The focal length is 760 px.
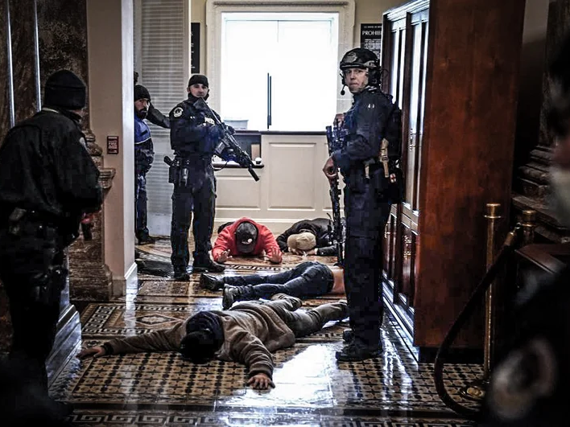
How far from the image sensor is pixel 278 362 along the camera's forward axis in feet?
14.1

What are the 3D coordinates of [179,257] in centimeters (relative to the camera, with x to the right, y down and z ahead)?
(-86, 36, 620)

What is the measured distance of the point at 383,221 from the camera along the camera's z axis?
13.9ft

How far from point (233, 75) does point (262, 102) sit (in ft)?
1.47

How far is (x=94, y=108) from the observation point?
5.41m

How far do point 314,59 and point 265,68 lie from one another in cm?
57

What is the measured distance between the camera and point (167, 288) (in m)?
5.87

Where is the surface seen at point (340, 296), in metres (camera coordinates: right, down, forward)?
(0.42, 0.63, 5.77)

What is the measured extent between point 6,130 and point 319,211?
5049 mm

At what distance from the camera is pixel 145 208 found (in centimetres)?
779

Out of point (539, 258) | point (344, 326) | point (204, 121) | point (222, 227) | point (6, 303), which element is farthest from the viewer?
point (222, 227)

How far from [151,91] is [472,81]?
4493 millimetres

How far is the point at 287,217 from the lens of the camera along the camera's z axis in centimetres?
851

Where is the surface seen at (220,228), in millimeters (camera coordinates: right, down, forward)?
(-644, 154, 7640)

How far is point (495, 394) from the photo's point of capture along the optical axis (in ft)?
3.86

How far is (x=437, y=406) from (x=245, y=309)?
1.34 m

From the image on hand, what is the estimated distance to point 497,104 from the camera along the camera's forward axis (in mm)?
4068

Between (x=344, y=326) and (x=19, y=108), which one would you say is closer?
(x=19, y=108)

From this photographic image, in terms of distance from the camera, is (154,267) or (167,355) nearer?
(167,355)

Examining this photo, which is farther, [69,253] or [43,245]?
[69,253]

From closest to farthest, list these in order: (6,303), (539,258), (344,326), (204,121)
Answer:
(539,258) < (6,303) < (344,326) < (204,121)

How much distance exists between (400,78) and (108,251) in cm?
243

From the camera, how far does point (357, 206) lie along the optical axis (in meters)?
4.23
